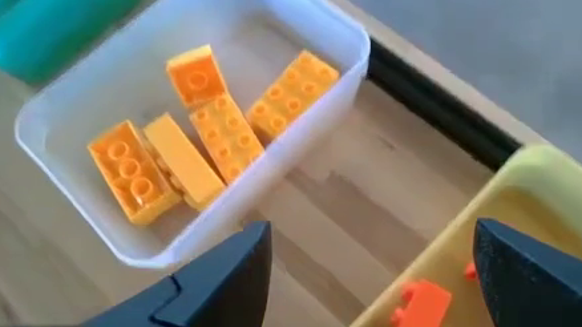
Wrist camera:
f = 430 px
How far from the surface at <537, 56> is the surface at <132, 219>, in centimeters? 133.5
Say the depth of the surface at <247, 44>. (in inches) 13.4
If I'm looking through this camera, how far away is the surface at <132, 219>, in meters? 0.284
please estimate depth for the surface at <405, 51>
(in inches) 12.2
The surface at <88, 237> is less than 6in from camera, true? no
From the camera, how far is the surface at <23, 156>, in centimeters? 33.3
